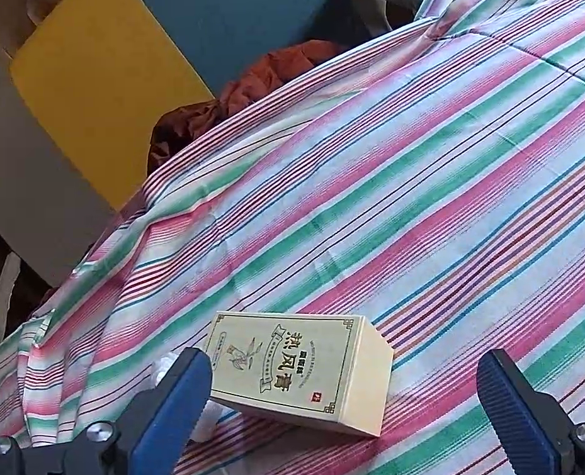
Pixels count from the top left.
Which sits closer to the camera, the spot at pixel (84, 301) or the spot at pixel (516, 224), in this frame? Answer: the spot at pixel (516, 224)
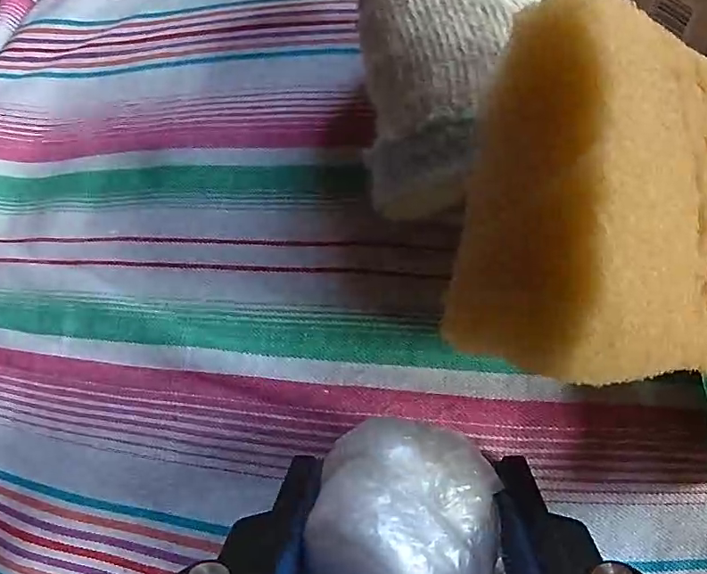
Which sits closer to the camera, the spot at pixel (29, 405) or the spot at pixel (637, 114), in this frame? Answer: the spot at pixel (637, 114)
